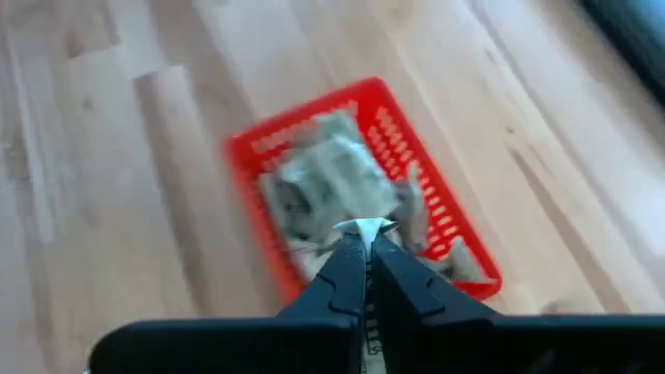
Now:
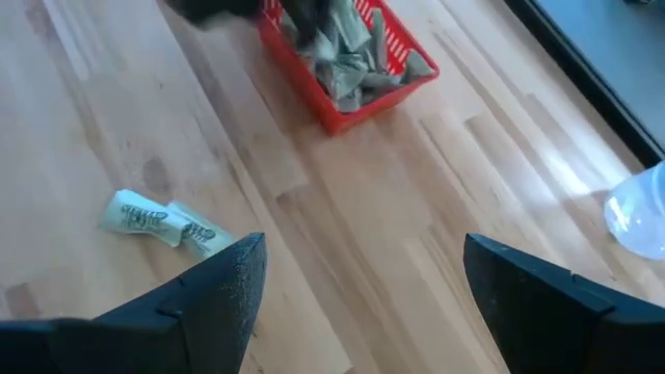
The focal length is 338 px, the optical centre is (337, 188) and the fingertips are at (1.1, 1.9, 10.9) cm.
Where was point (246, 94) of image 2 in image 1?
[232, 270]
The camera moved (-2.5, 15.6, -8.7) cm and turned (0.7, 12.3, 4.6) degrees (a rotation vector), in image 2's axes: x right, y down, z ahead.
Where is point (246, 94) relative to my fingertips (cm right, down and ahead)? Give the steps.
Same point in image 1: (232, 270)
Lens distortion: small
With the camera's turn undone = (232, 270) rotated by (-0.7, -12.3, -4.6) degrees = (153, 295)
Shift in y = 295 - 94 = 201 px
Pixels from centre = 295 - 188 = 107 px
Depth = (focal length * move down - pixels from centre * move ahead) / shift = (338 * 15.6 - 107 * (-8.7)) / 201 = (5272.8 - (-930.9)) / 201 = 6203.7 / 201 = 30.9 cm
Right of the camera = (x - centre x) * depth / focal length = (246 - 337) * 30.9 / 338 = -8.3 cm
Down from the camera = (y - centre y) * depth / focal length = (94 - 188) * 30.9 / 338 = -8.6 cm
Offset = (right, down, depth) - fingertips = (-8.3, -8.6, 30.9) - (1.1, 1.9, 10.9) = (-9.4, -10.5, 20.0) cm
Would the fingertips close on that exact spot? no
